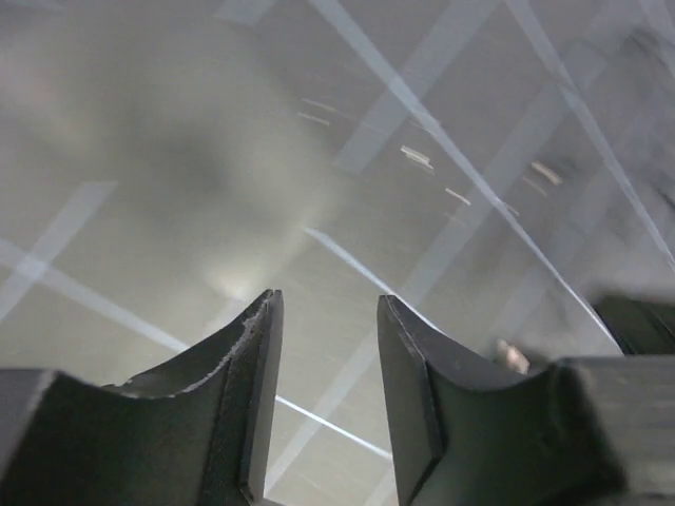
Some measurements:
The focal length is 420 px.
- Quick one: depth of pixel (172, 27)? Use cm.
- It's 21.4 centimeters away.
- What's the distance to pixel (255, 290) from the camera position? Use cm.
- About 26.5 centimeters from the camera.
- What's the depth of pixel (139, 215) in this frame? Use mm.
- Maybe 228 millimeters.
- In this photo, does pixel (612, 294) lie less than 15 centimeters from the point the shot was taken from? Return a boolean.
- false
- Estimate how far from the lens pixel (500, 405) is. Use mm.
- 44 millimeters.
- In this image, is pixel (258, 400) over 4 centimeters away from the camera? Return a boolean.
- true
